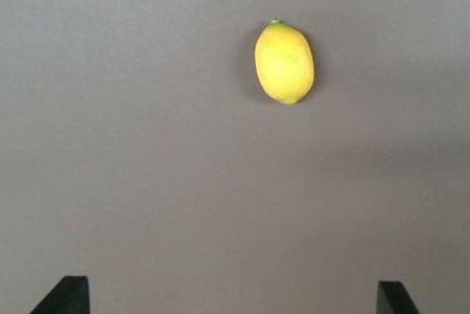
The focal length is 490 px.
> How broad is the lemon?
6.0 centimetres
> What's the camera's distance to the lemon?
51.0 centimetres
> How long does the lemon measure from end to end?
8.5 centimetres
